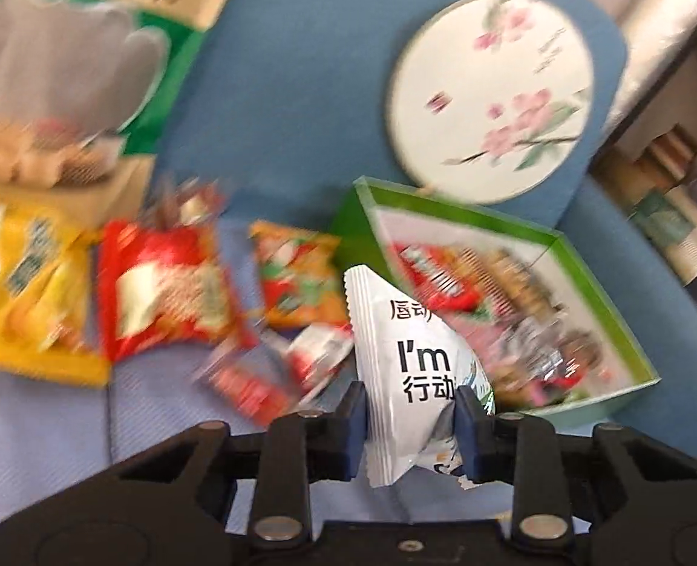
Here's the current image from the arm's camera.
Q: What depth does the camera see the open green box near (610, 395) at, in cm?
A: 30.2 cm.
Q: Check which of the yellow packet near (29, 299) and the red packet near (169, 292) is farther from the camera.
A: The red packet.
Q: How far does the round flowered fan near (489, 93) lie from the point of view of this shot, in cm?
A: 34.2 cm.
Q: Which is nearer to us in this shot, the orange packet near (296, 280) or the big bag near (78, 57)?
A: The big bag.
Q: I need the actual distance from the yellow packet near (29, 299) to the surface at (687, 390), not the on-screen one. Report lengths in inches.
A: 20.2 in.
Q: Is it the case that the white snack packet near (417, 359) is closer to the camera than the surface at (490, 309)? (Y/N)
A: Y.
